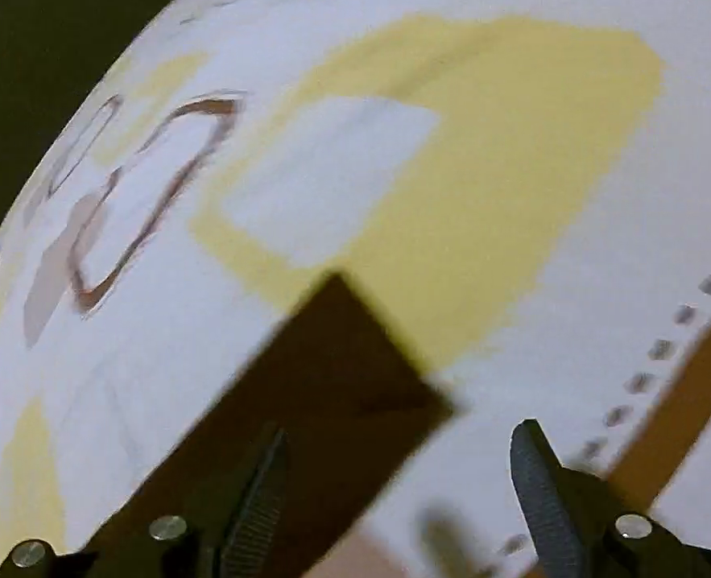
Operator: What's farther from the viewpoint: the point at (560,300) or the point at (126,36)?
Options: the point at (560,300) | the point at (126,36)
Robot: the point at (126,36)
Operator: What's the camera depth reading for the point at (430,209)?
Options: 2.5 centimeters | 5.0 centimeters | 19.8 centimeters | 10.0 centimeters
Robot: 19.8 centimeters
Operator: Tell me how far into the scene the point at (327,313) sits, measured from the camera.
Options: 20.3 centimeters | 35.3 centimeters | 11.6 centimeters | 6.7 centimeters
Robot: 20.3 centimeters
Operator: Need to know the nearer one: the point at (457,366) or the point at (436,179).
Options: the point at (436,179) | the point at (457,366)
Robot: the point at (457,366)
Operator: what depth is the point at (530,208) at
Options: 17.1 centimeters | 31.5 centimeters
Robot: 17.1 centimeters
